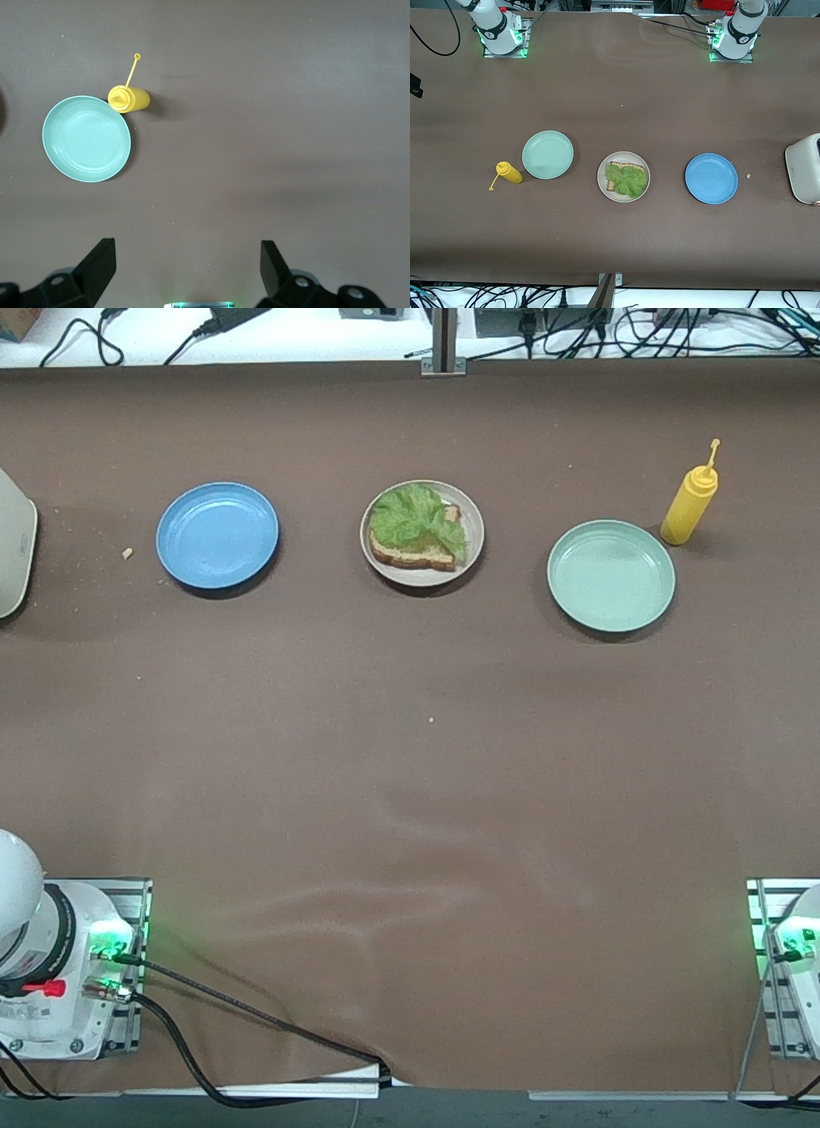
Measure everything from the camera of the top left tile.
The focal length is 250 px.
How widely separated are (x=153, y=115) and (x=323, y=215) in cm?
49.7

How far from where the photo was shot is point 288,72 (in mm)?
564

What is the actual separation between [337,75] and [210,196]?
16.24 inches

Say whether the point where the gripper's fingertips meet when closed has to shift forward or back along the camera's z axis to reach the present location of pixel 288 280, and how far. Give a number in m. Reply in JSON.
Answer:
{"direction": "back", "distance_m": 0.057}

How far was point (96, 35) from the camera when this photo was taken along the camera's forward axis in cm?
53.7

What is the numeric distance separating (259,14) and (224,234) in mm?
528

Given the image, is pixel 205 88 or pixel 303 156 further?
pixel 303 156

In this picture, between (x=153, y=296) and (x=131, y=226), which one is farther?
(x=153, y=296)

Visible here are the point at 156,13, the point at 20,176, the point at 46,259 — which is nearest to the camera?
the point at 156,13

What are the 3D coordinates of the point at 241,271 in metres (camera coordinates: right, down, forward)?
(0.093, 0.315, 0.667)

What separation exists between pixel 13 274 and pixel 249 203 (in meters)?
0.650

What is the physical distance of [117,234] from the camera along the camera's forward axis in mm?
636

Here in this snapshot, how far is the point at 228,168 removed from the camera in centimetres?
60.6

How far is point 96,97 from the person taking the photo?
56.4 cm

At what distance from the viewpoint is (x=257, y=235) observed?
0.646 m

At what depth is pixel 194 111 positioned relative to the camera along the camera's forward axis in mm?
575

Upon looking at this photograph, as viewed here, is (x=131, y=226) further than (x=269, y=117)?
Yes

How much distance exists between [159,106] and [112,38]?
177 millimetres

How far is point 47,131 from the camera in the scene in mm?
557

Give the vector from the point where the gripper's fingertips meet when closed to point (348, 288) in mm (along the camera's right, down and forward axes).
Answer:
(68, -6, -65)

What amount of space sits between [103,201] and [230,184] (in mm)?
320

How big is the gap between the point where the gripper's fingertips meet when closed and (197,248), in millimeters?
519

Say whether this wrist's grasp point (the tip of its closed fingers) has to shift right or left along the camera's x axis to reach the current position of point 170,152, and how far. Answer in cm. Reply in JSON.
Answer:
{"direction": "left", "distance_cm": 7.5}

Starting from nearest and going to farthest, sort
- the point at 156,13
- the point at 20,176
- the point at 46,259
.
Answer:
the point at 156,13, the point at 20,176, the point at 46,259

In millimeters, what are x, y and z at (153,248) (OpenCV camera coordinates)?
(-138, 243, 647)

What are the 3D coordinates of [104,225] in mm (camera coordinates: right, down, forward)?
(-260, 178, 630)

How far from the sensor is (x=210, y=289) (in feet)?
2.220
